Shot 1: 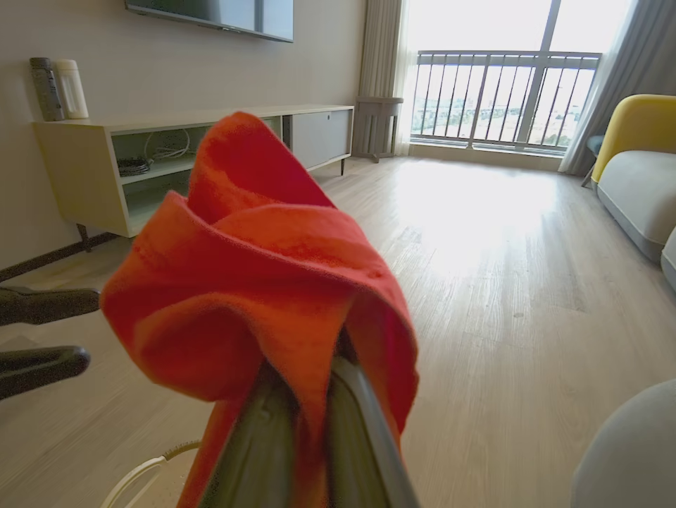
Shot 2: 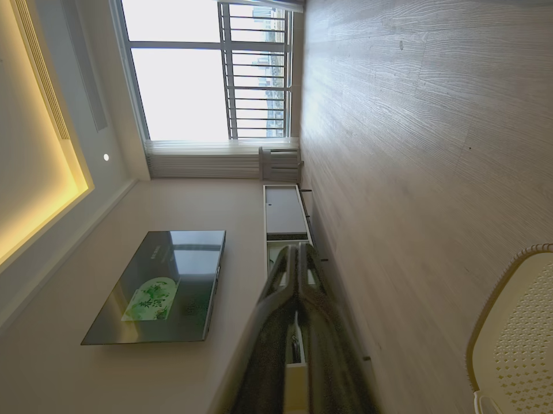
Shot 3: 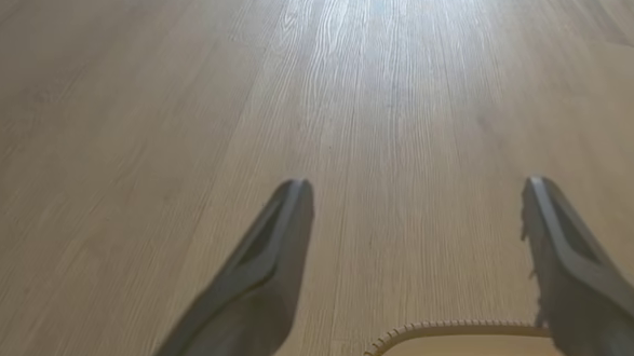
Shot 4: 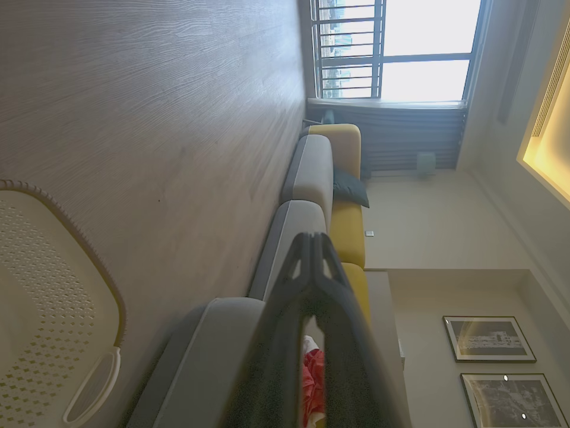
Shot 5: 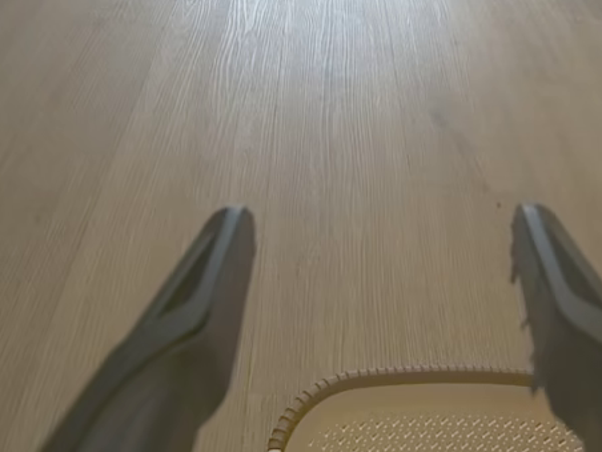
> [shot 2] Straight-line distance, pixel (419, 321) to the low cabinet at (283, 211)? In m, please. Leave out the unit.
1.58
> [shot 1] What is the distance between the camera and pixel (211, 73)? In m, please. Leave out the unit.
1.83
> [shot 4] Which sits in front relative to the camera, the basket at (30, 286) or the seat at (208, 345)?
basket
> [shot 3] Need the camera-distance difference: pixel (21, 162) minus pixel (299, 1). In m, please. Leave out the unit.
-0.43
